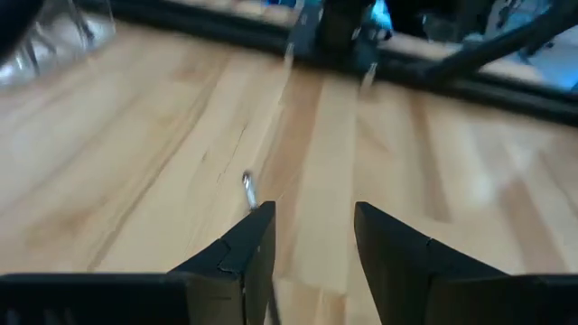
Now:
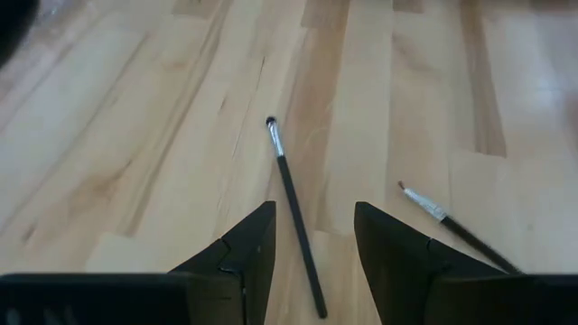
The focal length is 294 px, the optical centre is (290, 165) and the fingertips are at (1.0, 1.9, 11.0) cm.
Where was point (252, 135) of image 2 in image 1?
[228, 188]
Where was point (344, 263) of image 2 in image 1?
[308, 309]
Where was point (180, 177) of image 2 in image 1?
[154, 217]
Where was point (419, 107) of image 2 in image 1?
[378, 178]
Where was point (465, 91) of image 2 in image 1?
[416, 170]
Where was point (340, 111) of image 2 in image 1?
[309, 175]
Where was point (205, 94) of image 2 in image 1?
[188, 147]
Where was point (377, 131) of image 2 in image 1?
[342, 194]
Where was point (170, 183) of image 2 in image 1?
[143, 222]
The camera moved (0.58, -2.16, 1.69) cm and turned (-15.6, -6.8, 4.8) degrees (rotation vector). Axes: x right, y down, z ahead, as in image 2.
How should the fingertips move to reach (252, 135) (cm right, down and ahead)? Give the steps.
Match in image 1: (228, 188)
Lens distortion: small
Without the rotation = (228, 188) rotated by (15.6, 6.8, -4.8) degrees = (262, 111)
Disparity in y = 111 - 135 = -24 px
Pixels from centre = 111 - 165 = -54 px
Depth = (focal length * move down - pixels from centre * move ahead) / disparity = (294 * (-2.16) - (-54) * 1.69) / (-24) = (-635.04 - (-91.26)) / (-24) = -543.78 / (-24) = 22.7 cm
Right of the camera = (x - centre x) * depth / focal length = (252 - 290) * 22.7 / 294 = -2.9 cm
Down from the camera = (y - centre y) * depth / focal length = (135 - 165) * 22.7 / 294 = -2.3 cm
Offset = (right, down, depth) - fingertips = (-2.9, -2.3, 22.7) - (1.0, 1.9, 11.0) = (-3.9, -4.2, 11.7) cm
Would the fingertips close on that exact spot? no
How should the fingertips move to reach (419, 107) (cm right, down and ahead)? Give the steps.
Match in image 1: (378, 178)
Lens distortion: small
Without the rotation = (378, 178) rotated by (15.6, 6.8, -4.8) degrees = (418, 86)
Disparity in y = 86 - 107 = -21 px
Pixels from centre = 86 - 165 = -79 px
Depth = (focal length * move down - pixels from centre * move ahead) / disparity = (294 * (-2.16) - (-79) * 1.69) / (-21) = (-635.04 - (-133.51)) / (-21) = -501.53 / (-21) = 23.9 cm
Right of the camera = (x - centre x) * depth / focal length = (419 - 290) * 23.9 / 294 = 10.5 cm
Down from the camera = (y - centre y) * depth / focal length = (107 - 165) * 23.9 / 294 = -4.7 cm
Offset = (right, down, depth) - fingertips = (10.5, -4.7, 23.9) - (1.0, 1.9, 11.0) = (9.5, -6.6, 12.9) cm
Would the fingertips close on that exact spot? no
